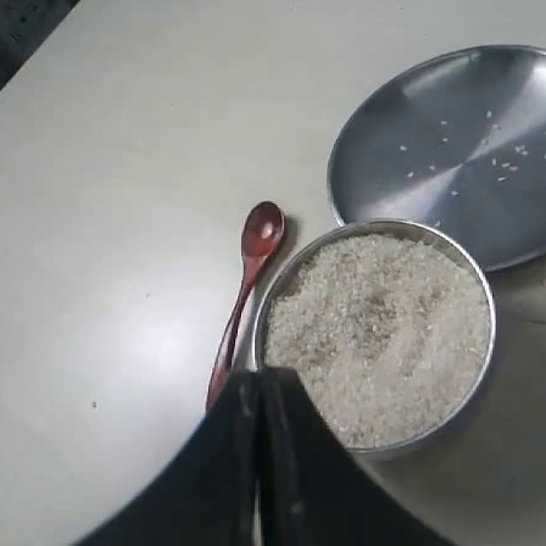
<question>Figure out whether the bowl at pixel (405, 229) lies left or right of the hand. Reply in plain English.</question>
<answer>To reach the bowl at pixel (405, 229), the hand has to go right.</answer>
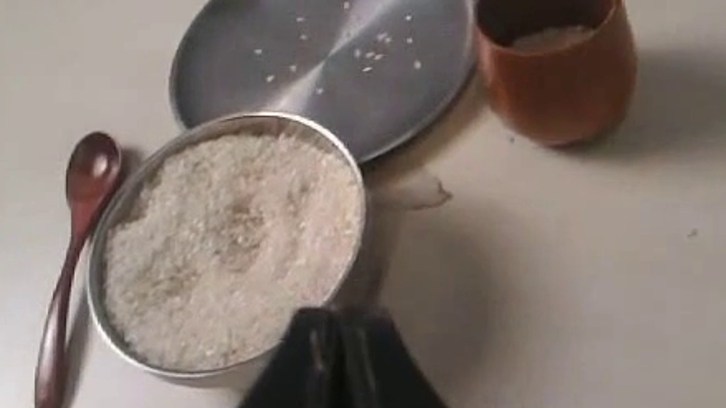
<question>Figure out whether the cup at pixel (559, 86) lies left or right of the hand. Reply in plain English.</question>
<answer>To reach the cup at pixel (559, 86), the hand has to go right.</answer>
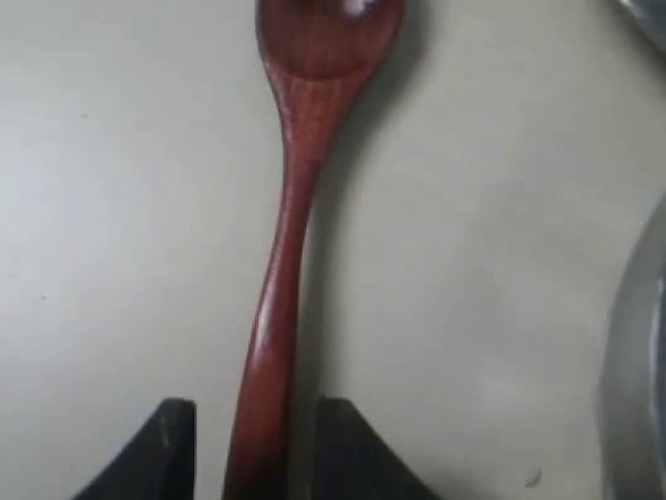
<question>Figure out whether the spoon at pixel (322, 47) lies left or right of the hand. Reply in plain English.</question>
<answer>To reach the spoon at pixel (322, 47), the hand has to go right.</answer>
